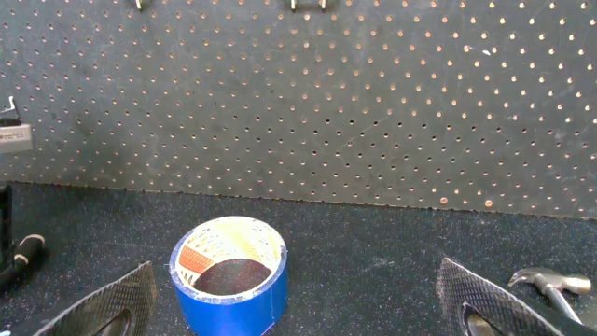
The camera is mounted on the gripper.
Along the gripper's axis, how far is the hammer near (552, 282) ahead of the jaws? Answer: 0.118 metres
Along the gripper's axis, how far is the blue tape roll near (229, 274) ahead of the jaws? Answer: 0.130 metres
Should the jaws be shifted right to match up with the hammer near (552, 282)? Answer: Yes
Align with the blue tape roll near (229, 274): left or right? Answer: Left
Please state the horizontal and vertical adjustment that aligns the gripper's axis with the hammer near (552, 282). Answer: Right 0.221 metres and down 0.137 metres
